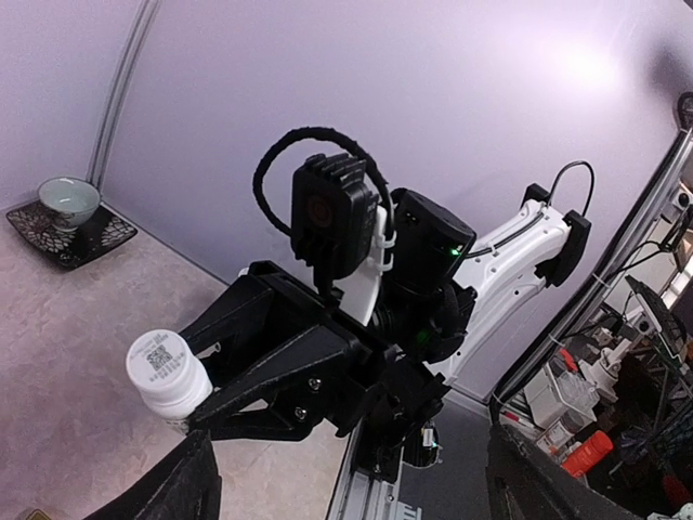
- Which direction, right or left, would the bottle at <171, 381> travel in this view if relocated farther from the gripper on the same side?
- Left
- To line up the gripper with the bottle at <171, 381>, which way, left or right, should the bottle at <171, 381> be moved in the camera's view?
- Right
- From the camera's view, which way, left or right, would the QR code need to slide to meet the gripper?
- Right
